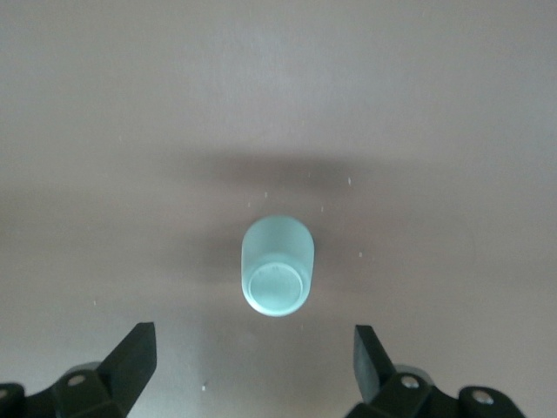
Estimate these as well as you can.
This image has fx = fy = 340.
### In the wrist view, how should the gripper be shifted to sit in line with the light blue cup at (277, 244)?
0.9 cm right / 1.6 cm up

### How far must you still advance to be level with the light blue cup at (277, 244)?
about 13.0 cm

